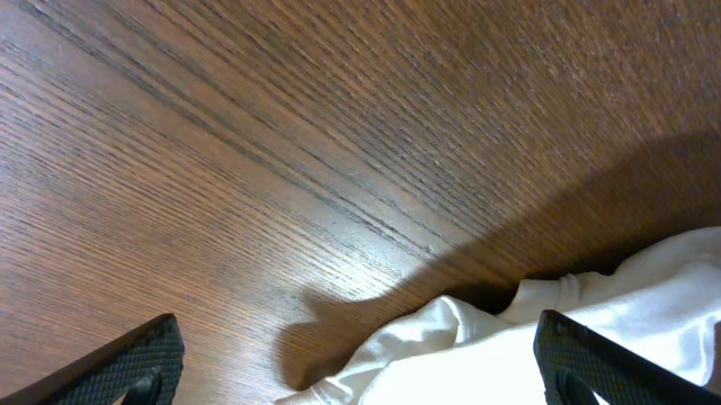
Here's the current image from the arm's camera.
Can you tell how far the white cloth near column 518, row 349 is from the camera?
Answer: The depth is 13.8 centimeters.
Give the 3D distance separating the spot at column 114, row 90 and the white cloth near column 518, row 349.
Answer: They're about 15.6 centimeters apart.
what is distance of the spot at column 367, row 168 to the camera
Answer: I'd estimate 11.6 centimeters.
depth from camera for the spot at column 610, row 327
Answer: 12.3 centimeters from the camera.
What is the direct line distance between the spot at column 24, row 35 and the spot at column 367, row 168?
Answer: My estimate is 9.1 centimeters.
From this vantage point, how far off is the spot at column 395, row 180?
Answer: The spot at column 395, row 180 sits about 11.9 centimeters away.
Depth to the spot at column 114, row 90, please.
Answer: Close to 9.4 centimeters.
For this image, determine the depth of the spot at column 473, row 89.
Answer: Roughly 10.5 centimeters.
